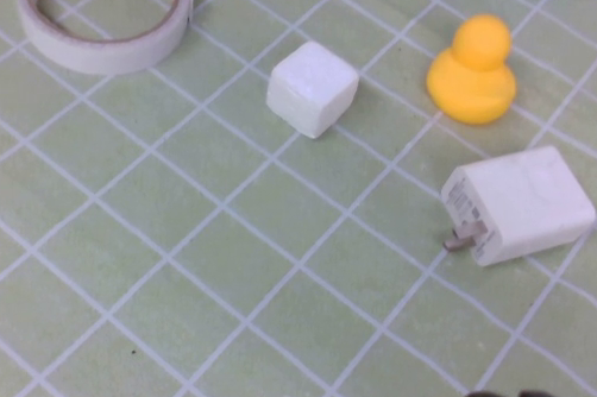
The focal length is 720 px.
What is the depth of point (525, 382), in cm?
33.0
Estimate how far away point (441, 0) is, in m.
0.45
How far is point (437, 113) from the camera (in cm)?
40.6
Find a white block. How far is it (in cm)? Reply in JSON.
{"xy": [313, 84], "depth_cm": 37.3}
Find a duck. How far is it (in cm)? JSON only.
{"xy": [471, 82], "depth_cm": 38.8}
